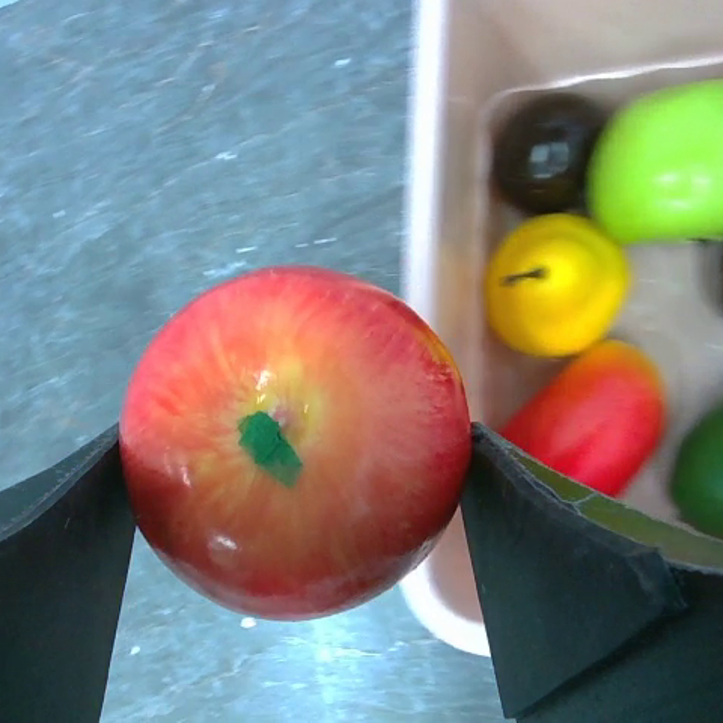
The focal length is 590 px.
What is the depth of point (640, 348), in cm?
33.0
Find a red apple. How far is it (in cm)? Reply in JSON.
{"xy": [297, 414], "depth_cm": 11.2}
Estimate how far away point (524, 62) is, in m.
0.309
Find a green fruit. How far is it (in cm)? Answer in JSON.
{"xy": [692, 158], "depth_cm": 24.9}
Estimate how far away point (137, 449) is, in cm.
12.0
